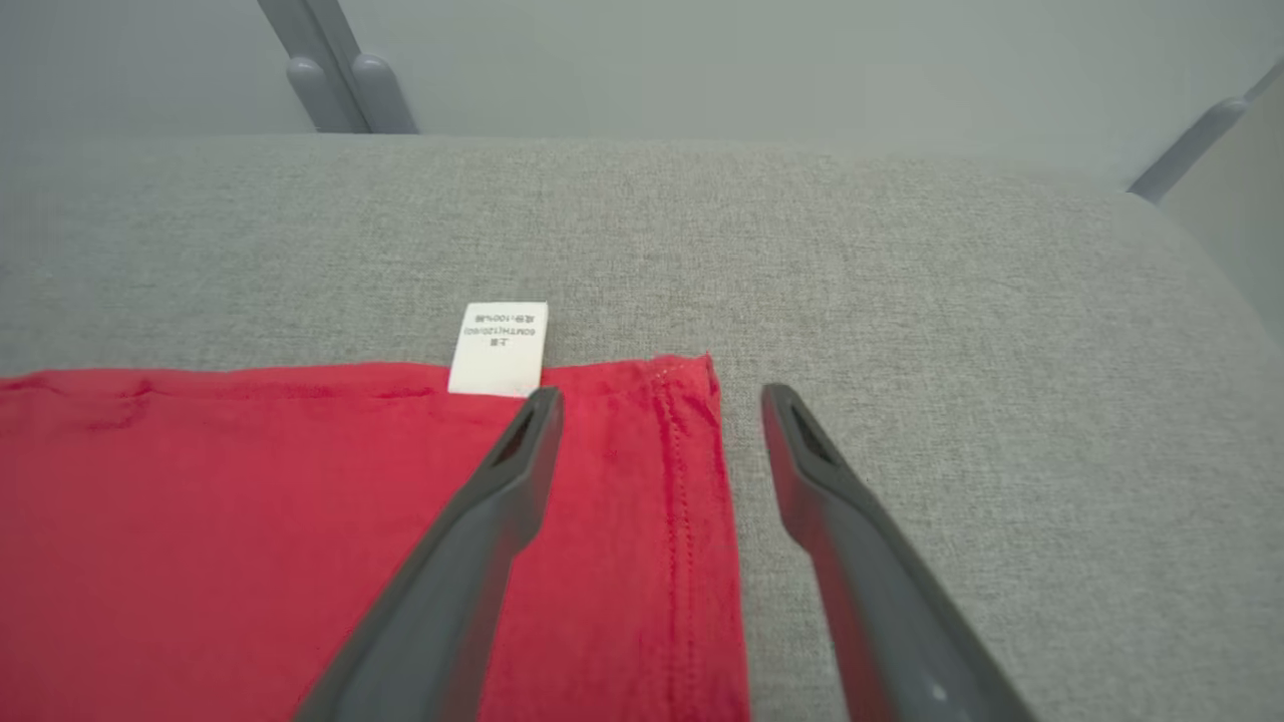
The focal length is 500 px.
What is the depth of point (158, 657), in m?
0.111
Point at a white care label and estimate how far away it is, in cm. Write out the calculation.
Location: (499, 347)
Opposite edges: (493, 395), (503, 302)
Apparent size = sqrt((503 - 493)^2 + (395 - 302)^2) = 94 px
Actual size: about 3.0 cm
Depth = focal length * actual size / apparent size = 500 * 3.0 / 94 = 16.0 cm
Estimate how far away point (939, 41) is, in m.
0.468
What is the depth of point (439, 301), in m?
0.174
